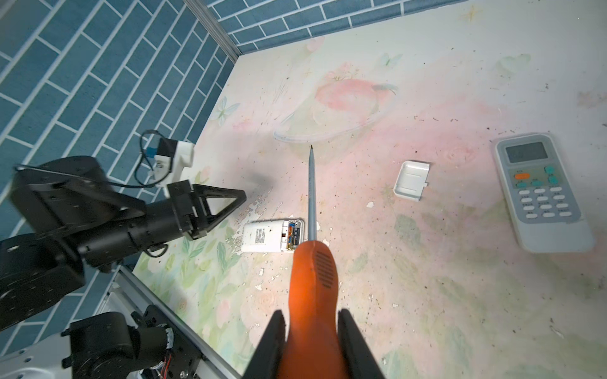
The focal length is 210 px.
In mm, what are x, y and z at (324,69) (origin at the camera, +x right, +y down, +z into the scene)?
(39, -291, 511)

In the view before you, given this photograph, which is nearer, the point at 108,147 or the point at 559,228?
the point at 559,228

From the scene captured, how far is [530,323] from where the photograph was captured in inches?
8.76

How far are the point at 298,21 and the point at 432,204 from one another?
1.926 feet

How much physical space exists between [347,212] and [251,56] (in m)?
0.619

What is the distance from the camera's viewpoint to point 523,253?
244 mm

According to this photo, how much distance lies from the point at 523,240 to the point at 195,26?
903 millimetres

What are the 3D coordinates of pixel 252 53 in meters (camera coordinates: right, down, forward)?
(-0.186, -0.446, 0.702)

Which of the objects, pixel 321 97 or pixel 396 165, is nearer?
pixel 396 165

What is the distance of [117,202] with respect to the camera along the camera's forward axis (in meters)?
0.254

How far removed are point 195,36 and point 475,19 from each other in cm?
72.7

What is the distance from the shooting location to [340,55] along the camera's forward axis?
19.77 inches

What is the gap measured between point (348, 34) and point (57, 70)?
640 mm

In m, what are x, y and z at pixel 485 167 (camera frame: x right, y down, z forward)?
(0.240, -0.040, 0.291)

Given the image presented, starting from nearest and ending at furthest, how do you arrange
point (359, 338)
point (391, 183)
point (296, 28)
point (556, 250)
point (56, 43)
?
point (359, 338) → point (556, 250) → point (391, 183) → point (56, 43) → point (296, 28)

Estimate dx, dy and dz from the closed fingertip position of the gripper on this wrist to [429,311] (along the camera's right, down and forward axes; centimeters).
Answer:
(14.9, 8.0, 17.0)

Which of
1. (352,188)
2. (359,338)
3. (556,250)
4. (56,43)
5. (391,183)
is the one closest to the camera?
(359,338)

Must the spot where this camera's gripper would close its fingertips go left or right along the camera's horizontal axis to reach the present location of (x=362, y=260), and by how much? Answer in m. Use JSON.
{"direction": "right", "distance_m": 0.081}

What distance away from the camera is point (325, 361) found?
64mm

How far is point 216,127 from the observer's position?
2.096 feet

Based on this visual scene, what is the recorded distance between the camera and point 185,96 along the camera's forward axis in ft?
2.191

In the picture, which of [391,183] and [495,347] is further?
[391,183]

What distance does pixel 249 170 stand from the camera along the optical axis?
0.504 meters

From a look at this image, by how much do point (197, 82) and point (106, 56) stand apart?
0.221 m

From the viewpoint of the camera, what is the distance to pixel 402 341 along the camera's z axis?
0.869 ft

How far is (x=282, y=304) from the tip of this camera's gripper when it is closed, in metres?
0.284

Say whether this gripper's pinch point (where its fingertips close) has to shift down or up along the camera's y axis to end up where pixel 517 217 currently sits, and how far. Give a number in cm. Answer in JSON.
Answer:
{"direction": "up", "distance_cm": 3.1}
